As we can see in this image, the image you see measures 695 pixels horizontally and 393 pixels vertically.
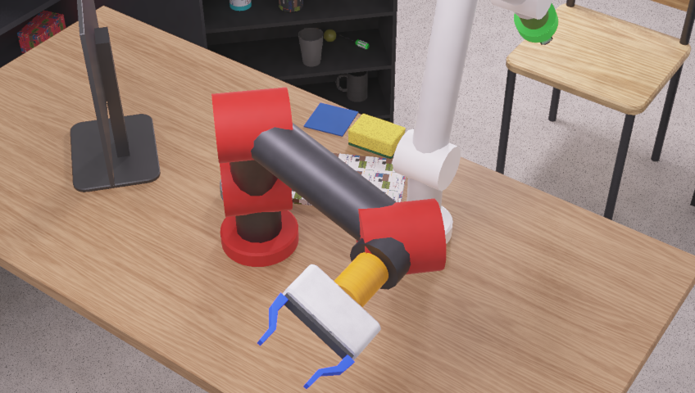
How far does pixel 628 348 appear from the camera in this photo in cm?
174.7

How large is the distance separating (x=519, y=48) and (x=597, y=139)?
582mm

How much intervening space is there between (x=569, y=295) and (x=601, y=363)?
6.00 inches

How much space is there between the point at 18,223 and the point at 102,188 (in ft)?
0.561

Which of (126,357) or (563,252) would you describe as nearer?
(563,252)

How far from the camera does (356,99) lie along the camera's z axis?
11.146 feet

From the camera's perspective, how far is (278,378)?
1.702m

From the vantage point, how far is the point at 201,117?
222.1 cm

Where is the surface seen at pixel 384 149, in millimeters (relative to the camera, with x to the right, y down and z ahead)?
(75, -94, 2106)

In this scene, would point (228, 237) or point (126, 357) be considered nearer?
point (228, 237)

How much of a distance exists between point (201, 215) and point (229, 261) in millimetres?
138

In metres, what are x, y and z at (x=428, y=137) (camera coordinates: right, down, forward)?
(0.137, -0.099, 1.784)

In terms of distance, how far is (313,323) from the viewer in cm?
143.2

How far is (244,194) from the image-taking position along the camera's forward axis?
1.794 m

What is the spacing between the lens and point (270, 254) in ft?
6.136

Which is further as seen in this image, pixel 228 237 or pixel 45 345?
pixel 45 345

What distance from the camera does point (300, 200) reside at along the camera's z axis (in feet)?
6.589
